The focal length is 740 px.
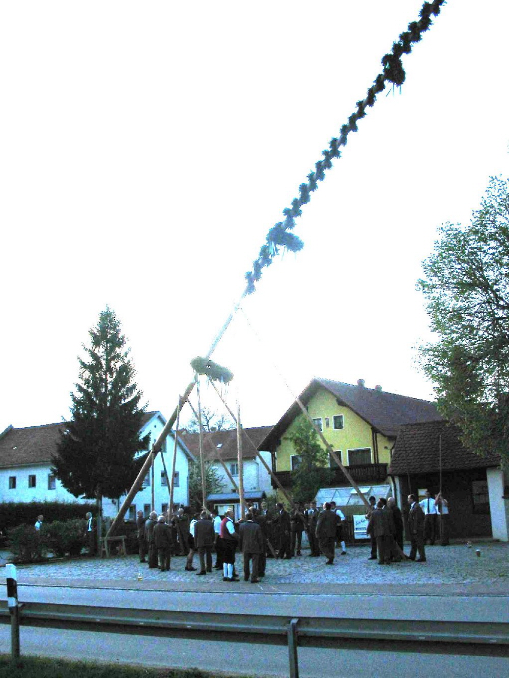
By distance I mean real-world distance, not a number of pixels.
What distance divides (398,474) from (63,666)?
82.8ft

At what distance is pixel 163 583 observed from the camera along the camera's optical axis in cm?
1733

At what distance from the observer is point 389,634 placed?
5.09 metres

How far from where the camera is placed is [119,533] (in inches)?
1128

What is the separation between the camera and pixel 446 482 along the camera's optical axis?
32.2m

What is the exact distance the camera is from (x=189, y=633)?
239 inches

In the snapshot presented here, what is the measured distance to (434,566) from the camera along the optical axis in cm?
1825

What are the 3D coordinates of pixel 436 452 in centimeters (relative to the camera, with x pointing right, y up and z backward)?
(765, -476, -3123)

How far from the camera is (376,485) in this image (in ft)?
123

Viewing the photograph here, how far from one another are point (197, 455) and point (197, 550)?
44.7 metres

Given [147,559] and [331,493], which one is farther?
[331,493]

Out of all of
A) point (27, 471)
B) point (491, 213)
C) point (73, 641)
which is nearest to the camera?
point (73, 641)

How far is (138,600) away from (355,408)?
104 feet

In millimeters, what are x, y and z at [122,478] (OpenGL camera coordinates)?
(-7571, -8023, -42688)

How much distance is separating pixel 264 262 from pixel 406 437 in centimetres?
2066

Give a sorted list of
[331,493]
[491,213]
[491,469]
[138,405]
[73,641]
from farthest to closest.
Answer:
[138,405], [331,493], [491,469], [491,213], [73,641]

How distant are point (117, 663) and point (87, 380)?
38826mm

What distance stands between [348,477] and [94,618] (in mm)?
14874

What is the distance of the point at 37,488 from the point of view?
55.3m

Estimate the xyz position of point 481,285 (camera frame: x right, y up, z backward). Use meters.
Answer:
(7.33, 1.72, -24.03)

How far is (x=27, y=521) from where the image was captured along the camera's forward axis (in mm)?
38750

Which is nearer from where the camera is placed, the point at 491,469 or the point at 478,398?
the point at 478,398

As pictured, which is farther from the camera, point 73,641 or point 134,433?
point 134,433
